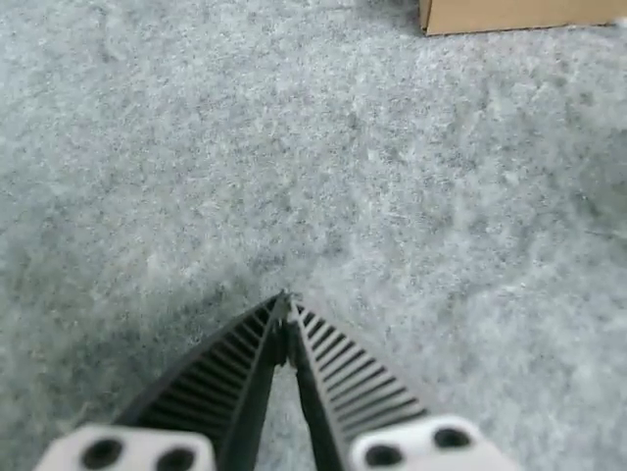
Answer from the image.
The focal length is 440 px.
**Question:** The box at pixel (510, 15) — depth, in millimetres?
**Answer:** About 203mm.

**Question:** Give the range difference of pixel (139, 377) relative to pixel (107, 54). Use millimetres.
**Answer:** About -67mm.

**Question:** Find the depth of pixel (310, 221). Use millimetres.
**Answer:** About 179mm.

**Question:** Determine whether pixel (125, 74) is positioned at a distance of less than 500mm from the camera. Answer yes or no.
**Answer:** Yes.

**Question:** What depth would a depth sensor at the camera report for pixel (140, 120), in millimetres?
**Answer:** About 210mm.

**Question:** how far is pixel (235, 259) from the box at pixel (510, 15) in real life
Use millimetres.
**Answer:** About 166mm.

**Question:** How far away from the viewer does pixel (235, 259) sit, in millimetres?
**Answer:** About 176mm.

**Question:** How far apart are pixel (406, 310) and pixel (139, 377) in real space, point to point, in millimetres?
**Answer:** About 100mm.

